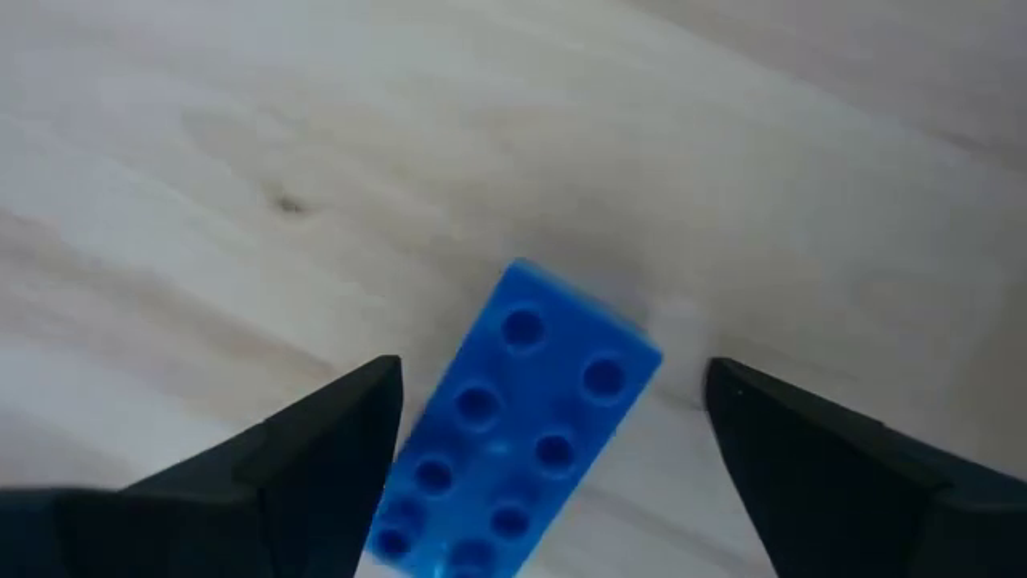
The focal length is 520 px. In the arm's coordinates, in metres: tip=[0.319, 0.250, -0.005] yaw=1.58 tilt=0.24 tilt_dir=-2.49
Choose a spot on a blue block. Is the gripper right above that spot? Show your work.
Blue block: pixel (514, 426)
Spot straight below the gripper: (563, 373)
Gap right in the picture ≈ -0.008 m
Gap up in the picture ≈ -0.004 m
Picture right, in the arm's axes = (cos(yaw), sin(yaw)) = (cos(1.58), sin(1.58)) = (-0.009, 1.000)
Picture up, in the arm's axes = (-sin(yaw), cos(yaw)) = (-1.000, -0.009)
Move = gap right * picture right + gap up * picture up = -0.008 * (-0.009, 1.000) + (-0.004) * (-1.000, -0.009) = (0.004, -0.008) m
New position = tip + move = (0.319, 0.250) + (0.004, -0.008) = (0.323, 0.242) m
Length of the move = sqrt(0.004^2 + (-0.008)^2) = 0.009 m
Lined up (within 0.02 m)? 0.009 < 0.02, so yes
